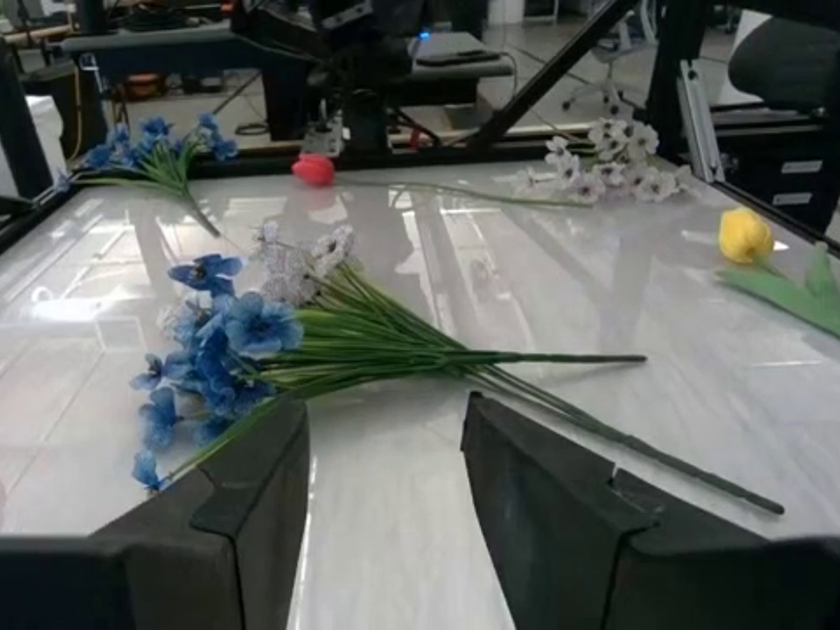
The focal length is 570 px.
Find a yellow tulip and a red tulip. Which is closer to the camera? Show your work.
Yellow tulip: pixel (746, 242), depth ≈ 42.2 cm
Red tulip: pixel (315, 168), depth ≈ 65.1 cm
Comparison: 42.2 < 65.1
Answer: yellow tulip
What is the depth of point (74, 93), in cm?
369.3
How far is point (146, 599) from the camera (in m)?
0.04
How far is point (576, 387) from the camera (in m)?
0.32
